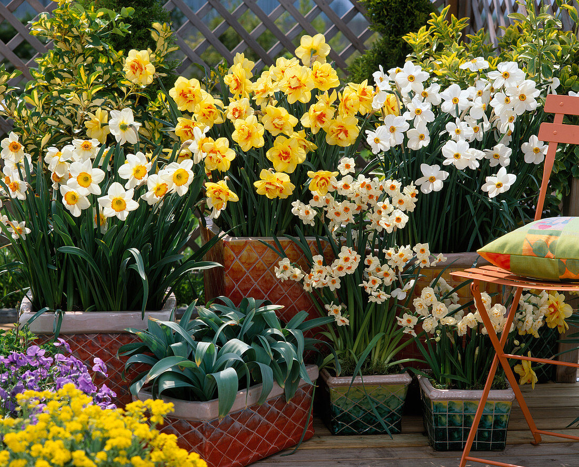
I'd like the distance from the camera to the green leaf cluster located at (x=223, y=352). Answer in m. 1.95
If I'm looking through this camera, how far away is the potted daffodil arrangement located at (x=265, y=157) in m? 2.29
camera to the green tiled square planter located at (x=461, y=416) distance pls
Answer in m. 2.07
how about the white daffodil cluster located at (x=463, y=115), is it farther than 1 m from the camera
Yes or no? yes
